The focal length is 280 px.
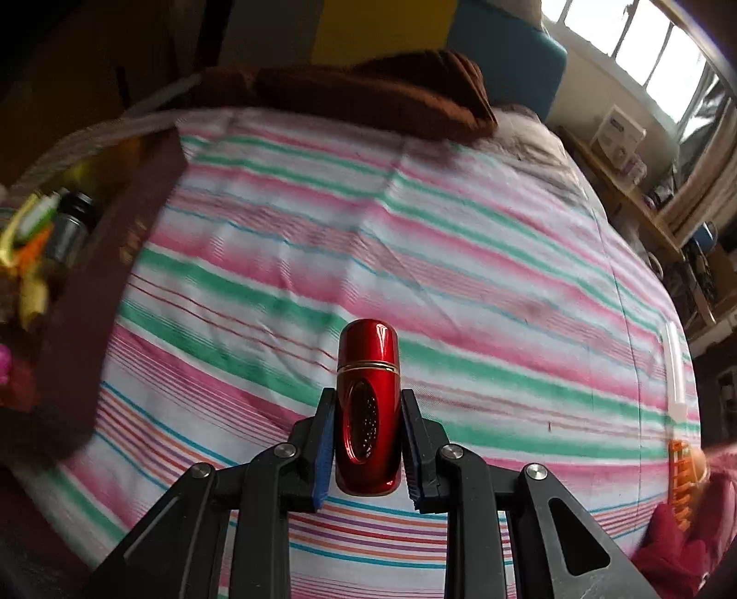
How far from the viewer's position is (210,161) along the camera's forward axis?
0.253 metres

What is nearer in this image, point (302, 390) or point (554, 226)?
point (302, 390)

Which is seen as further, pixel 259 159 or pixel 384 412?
pixel 259 159

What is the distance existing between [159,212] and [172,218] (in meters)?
0.025

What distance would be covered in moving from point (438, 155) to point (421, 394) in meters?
0.324

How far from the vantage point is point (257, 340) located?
0.546 feet

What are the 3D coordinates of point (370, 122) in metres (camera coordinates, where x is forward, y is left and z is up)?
(0.329, -0.005, 0.281)

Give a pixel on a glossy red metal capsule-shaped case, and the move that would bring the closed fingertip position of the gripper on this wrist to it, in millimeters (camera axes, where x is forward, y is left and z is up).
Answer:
[367,401], offset (-27, 1, 7)

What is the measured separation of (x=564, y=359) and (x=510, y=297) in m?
0.075

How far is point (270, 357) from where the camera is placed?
0.535 ft

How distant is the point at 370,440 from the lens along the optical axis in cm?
9.6

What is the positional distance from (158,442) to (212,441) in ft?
0.122

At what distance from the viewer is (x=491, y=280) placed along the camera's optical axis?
0.758ft

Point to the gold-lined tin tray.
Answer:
(115,286)

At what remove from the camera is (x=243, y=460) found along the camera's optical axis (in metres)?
0.130

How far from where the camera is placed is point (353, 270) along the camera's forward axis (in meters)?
0.207

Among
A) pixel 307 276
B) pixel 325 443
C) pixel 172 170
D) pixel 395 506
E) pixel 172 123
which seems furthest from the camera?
pixel 172 123

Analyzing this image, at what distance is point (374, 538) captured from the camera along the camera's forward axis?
0.393 feet

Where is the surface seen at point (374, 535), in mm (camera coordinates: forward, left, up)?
(121, -4, -115)
